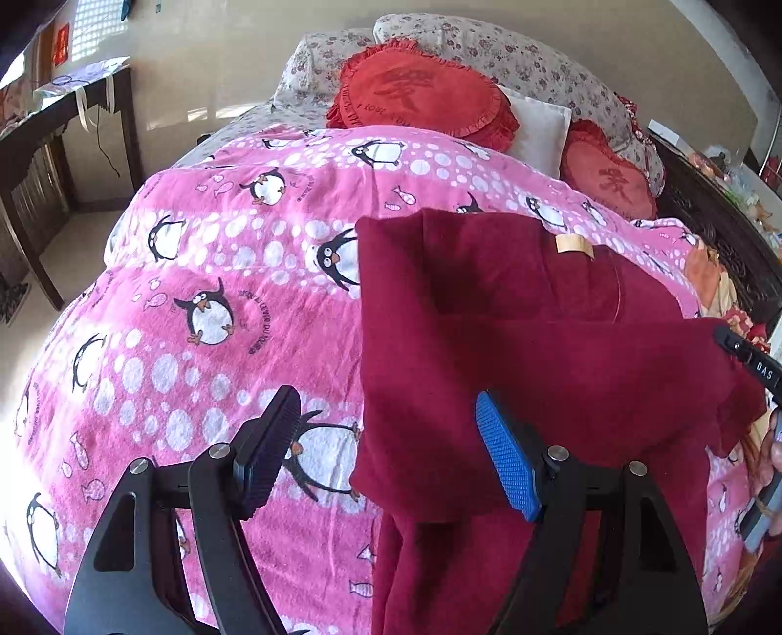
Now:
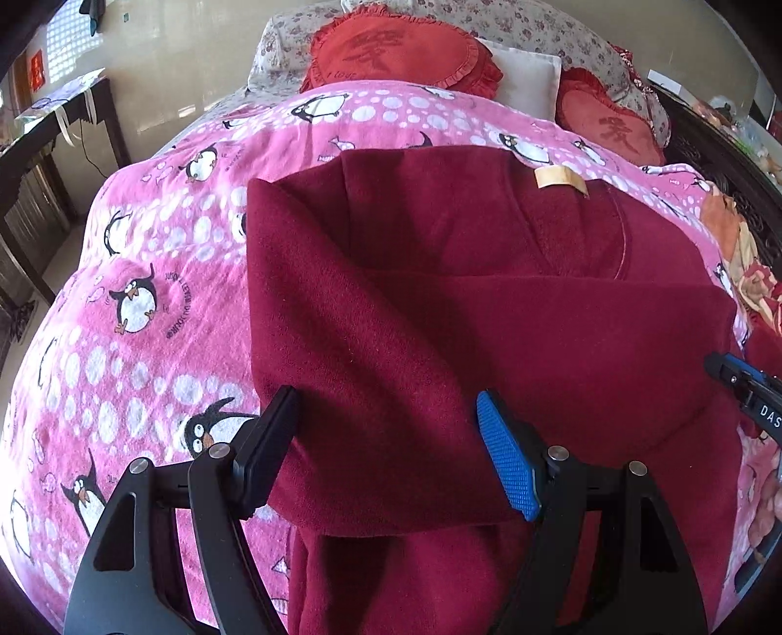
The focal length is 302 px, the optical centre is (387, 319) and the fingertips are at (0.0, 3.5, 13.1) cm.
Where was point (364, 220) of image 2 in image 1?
[437, 269]
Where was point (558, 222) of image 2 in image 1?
[571, 279]
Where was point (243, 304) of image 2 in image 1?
[323, 328]
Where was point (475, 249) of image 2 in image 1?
[514, 299]
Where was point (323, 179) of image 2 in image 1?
[409, 231]
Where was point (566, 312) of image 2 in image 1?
[576, 349]
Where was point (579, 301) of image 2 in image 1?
[586, 339]
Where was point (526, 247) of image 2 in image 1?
[548, 298]
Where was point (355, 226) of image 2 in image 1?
[431, 274]
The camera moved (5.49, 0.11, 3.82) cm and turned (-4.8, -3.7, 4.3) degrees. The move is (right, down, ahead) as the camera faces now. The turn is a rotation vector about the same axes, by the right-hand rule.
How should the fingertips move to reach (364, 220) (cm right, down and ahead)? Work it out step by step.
In image 1: (437, 269)
Lens distortion: small
With the camera's turn undone = (437, 269) rotated by (4.8, 3.7, -4.3) degrees = (453, 237)
Shift in x = 453 - 364 = 89 px
Pixels from centre = 453 - 387 = 66 px
Depth = (focal length * move right - pixels from centre * move ahead) / shift = (302 * 5.49 - 66 * 3.82) / 89 = (1657.98 - 252.12) / 89 = 1405.86 / 89 = 15.8 cm
Right of the camera ~ -1.2 cm
Down from the camera ~ -5.4 cm
From the fingertips = (right, down, depth) - fingertips = (-1.2, -5.4, 15.8) - (0.0, 3.5, 13.1) = (-1.2, -8.9, 2.7) cm
Would closing now pinch that exact spot? no
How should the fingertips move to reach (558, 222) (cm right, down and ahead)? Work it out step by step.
In image 1: (571, 279)
Lens distortion: too large to triangulate
Estimated depth ~ 16.8 cm
Right of the camera ~ 11.2 cm
Down from the camera ~ -6.4 cm
From the fingertips = (right, down, depth) - fingertips = (11.2, -6.4, 16.8) - (0.0, 3.5, 13.1) = (11.2, -9.9, 3.7) cm
Would closing now pinch that exact spot? no
